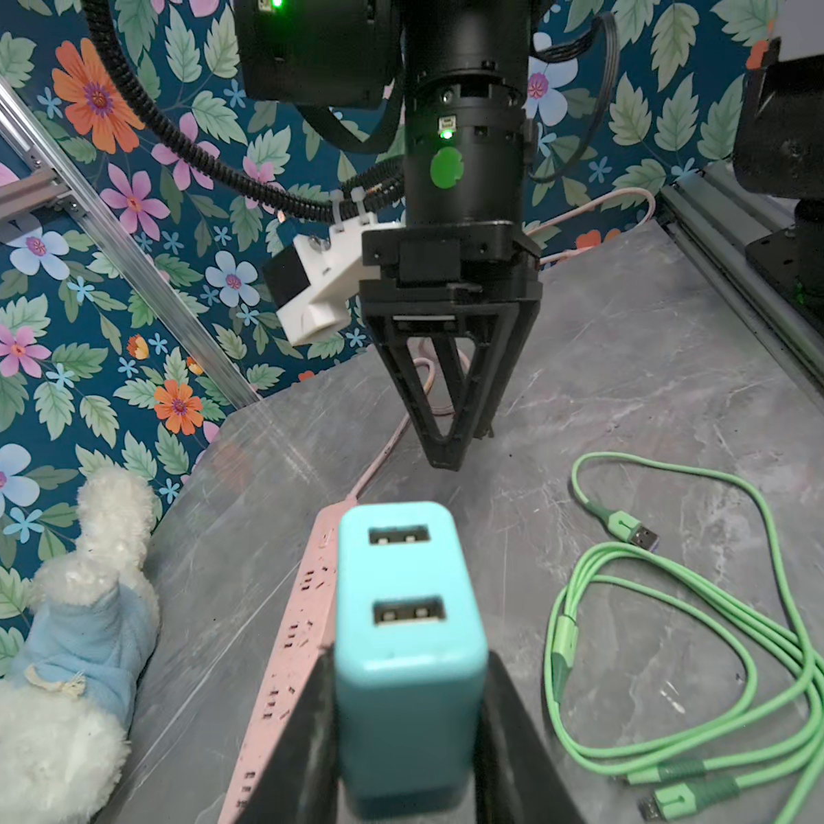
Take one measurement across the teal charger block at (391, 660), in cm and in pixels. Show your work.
Real size ≈ 2.7 cm
Opposite edges: (334, 663), (487, 655)
Size in pixels = sqrt((487 - 334)^2 + (663 - 655)^2) = 153 px
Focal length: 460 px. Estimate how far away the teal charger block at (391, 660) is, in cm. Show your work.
Distance from the camera = focal length * real size / size in pixels = 460 * 2.7 / 153 = 8.1 cm
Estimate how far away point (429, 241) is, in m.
0.20
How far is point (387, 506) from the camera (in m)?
0.11
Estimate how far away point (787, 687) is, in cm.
20.0
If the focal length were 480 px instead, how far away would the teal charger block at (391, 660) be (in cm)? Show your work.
Distance from the camera = focal length * real size / size in pixels = 480 * 2.7 / 153 = 8.5 cm
